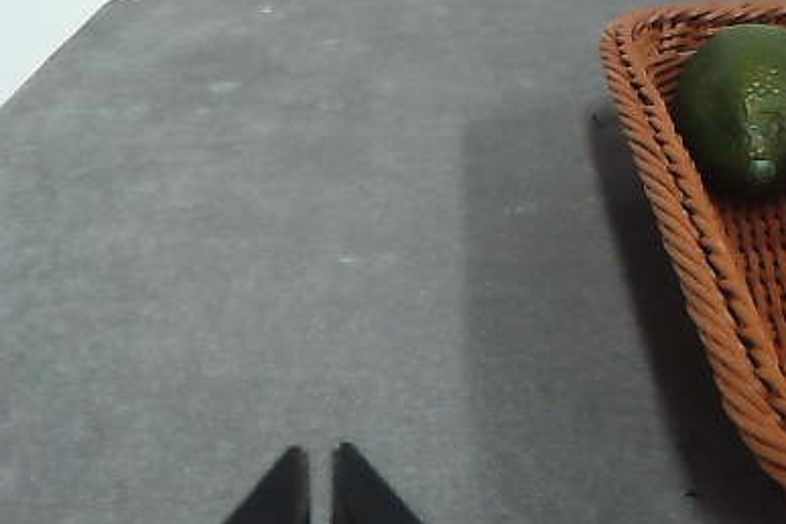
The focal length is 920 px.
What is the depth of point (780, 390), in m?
0.206
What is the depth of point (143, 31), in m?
0.677
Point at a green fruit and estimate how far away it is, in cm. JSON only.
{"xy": [754, 104], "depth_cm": 34.1}
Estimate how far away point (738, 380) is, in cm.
21.3
